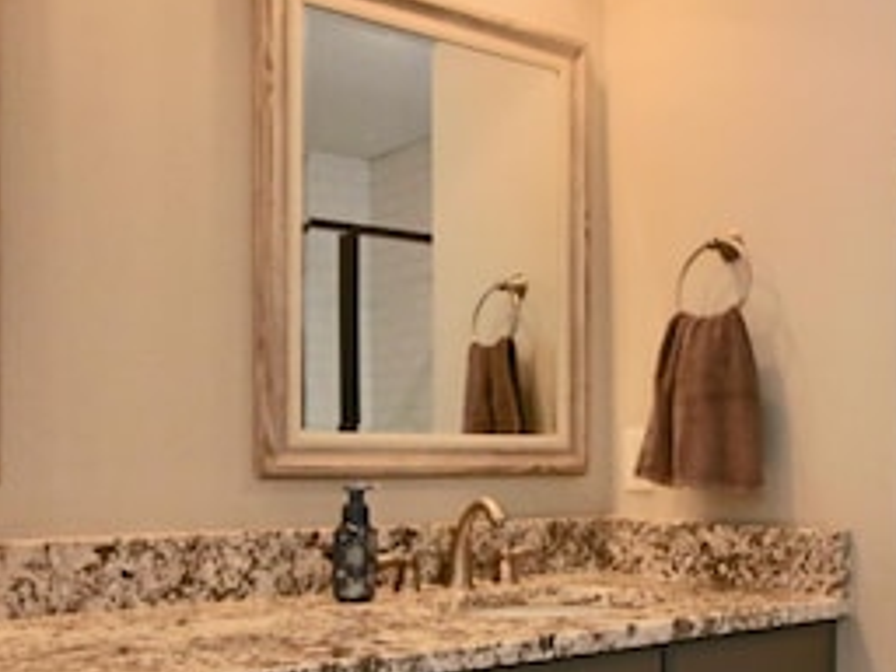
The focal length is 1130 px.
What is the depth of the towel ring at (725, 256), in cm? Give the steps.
Edges: (732, 232), (732, 307)
Physical size ≈ 13.7 cm
Size in pixels = 307 − 232 = 75 px
Depth = focal length × physical size ÷ size in pixels = 1130 × 13.7 ÷ 75 = 206.4 cm
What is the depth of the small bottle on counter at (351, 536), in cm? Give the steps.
Edges: (353, 485), (353, 603)
Physical size ≈ 19.1 cm
Size in pixels = 603 − 485 = 118 px
Depth = focal length × physical size ÷ size in pixels = 1130 × 19.1 ÷ 118 = 182.9 cm
